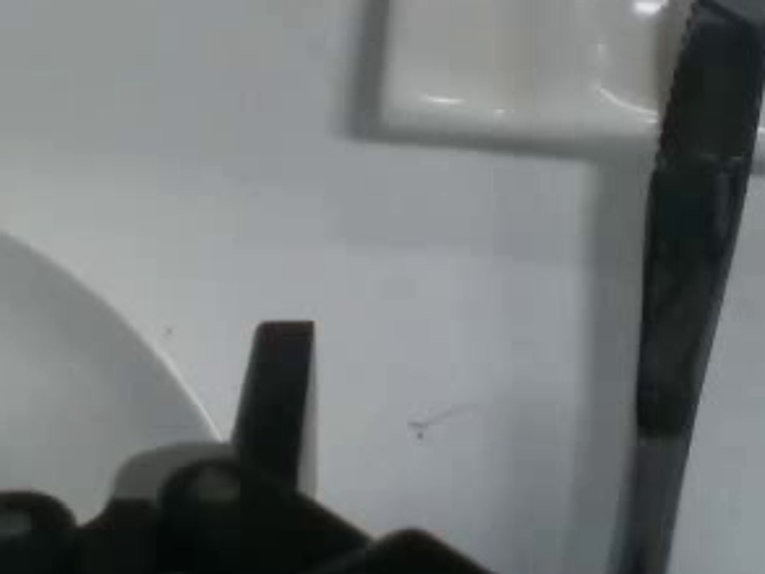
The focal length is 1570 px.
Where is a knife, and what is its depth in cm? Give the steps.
Pixel: (711, 123)
Endpoints: (649, 195), (739, 213)
Span in pixels = sqrt((739 - 649)^2 + (213 - 195)^2) = 92 px
Actual span: about 1.7 cm
Distance from the camera = focal length * actual span / span in pixels = 1570 * 1.7 / 92 = 29.0 cm
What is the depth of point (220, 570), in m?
0.12
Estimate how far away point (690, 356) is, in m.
0.29
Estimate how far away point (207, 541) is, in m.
0.12
